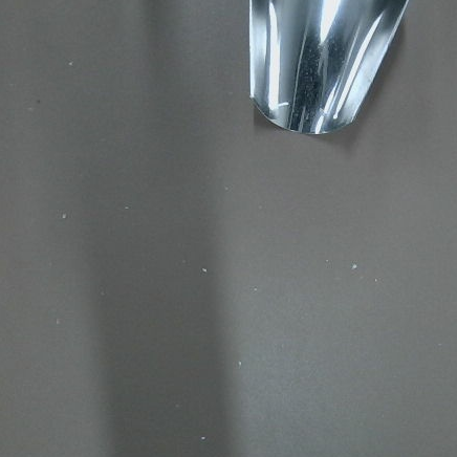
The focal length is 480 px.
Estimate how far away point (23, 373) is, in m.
0.34
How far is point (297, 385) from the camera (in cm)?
33.6
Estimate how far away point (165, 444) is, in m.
0.34
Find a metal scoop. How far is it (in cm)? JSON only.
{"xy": [326, 15], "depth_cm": 29.9}
